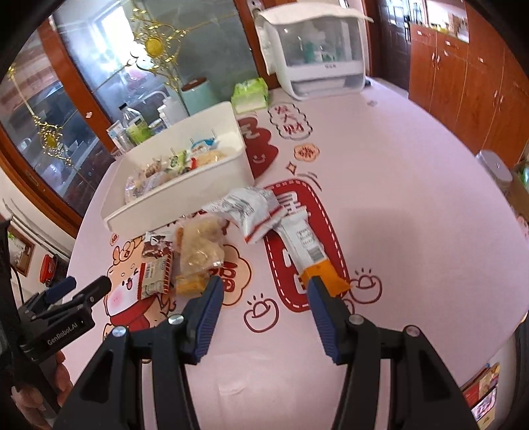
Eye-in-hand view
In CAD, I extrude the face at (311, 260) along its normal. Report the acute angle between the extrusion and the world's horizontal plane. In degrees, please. 86°
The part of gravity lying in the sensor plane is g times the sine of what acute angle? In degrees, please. 38°
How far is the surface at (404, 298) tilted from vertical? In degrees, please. 90°
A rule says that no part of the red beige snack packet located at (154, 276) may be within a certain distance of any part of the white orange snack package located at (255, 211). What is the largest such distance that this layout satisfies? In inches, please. 3.4 inches
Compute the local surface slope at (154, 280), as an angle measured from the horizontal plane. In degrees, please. 11°
